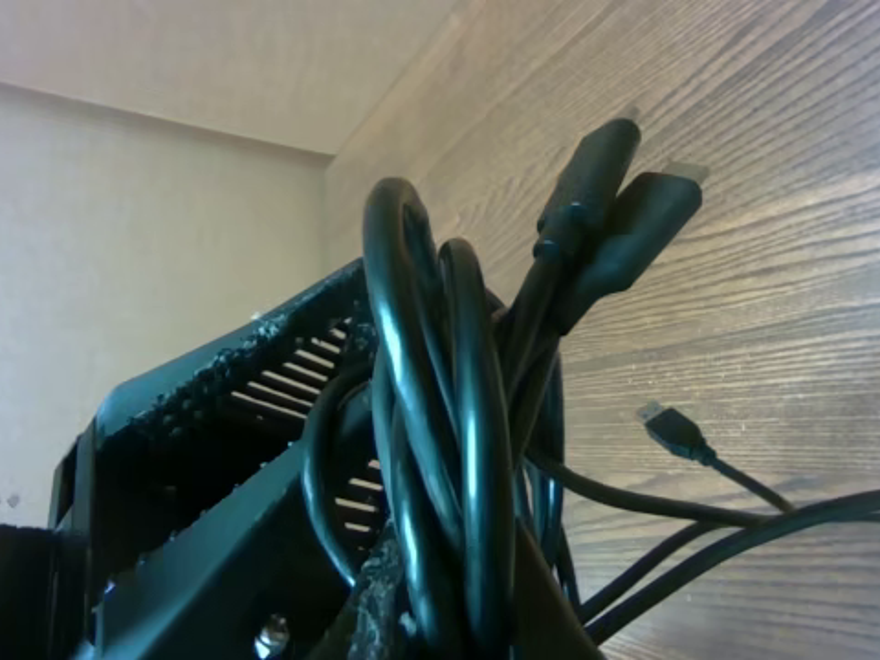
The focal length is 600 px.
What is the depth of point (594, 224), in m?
0.103
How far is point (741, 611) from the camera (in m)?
0.366
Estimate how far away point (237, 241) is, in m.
1.007
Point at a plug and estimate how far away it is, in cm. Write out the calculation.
Position in the image: (671, 428)
Edge pixels: (642, 407), (712, 460)
Apparent size = sqrt((712 - 642)^2 + (460 - 407)^2) = 88 px
Real size: about 6.3 cm
Distance from the camera = focal length * real size / apparent size = 600 * 6.3 / 88 = 43.0 cm
